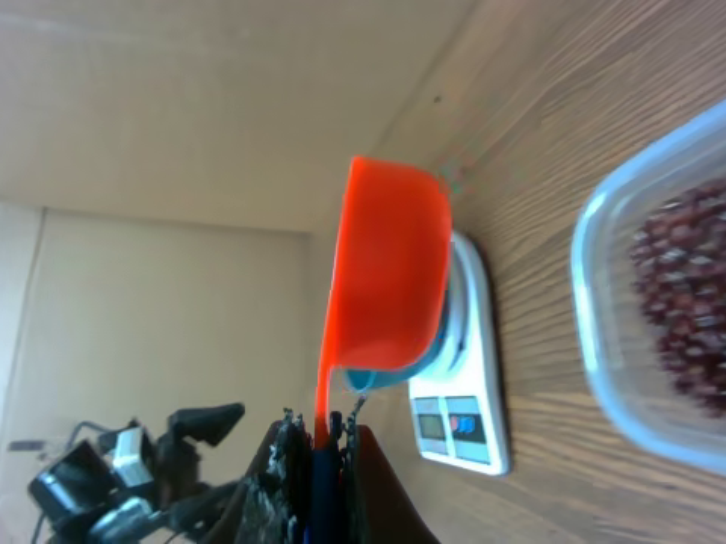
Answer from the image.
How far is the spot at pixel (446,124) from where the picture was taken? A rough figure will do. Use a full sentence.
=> Along the camera's viewing axis, the spot at pixel (446,124) is 53 centimeters out.
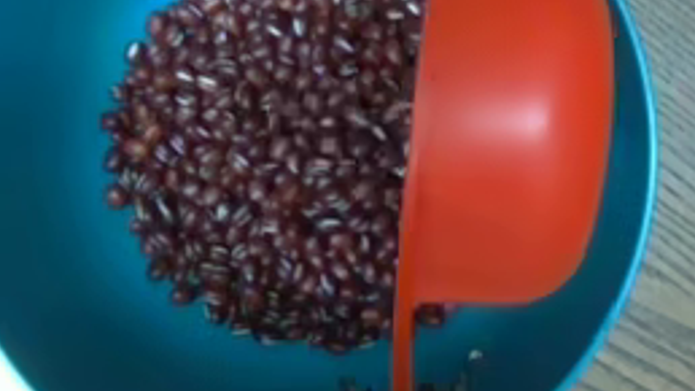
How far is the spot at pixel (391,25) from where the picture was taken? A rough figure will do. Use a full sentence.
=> Along the camera's viewing axis, the spot at pixel (391,25) is 25 centimeters out.
